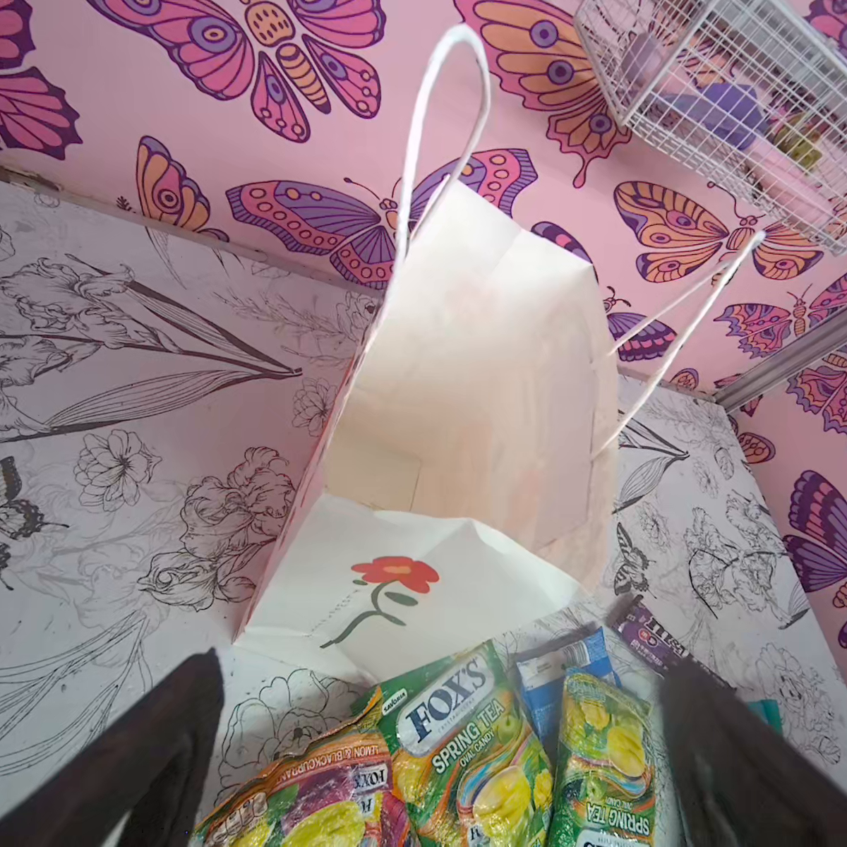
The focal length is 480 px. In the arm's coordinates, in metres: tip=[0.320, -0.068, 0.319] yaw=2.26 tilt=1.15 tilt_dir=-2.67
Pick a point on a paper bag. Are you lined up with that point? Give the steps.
Paper bag: pixel (445, 536)
Going straight down, the gripper lands at: (226, 762)
Error right in the image ≈ 0.033 m
Error up in the image ≈ 0.057 m
Image right, in the arm's axes = (cos(yaw), sin(yaw)) = (cos(2.26), sin(2.26)) = (-0.636, 0.772)
Image up, in the arm's axes = (-sin(yaw), cos(yaw)) = (-0.772, -0.636)
Move = error right × image right + error up × image up = 0.033 × (-0.636, 0.772) + 0.057 × (-0.772, -0.636) = (-0.065, -0.011) m
Goal = tip + move = (0.320, -0.068) + (-0.065, -0.011) = (0.255, -0.079) m
Length of the move = √((-0.065)² + (-0.011)²) = 0.066 m
Lined up (within 0.02 m)? 0.066 ≥ 0.02, so no
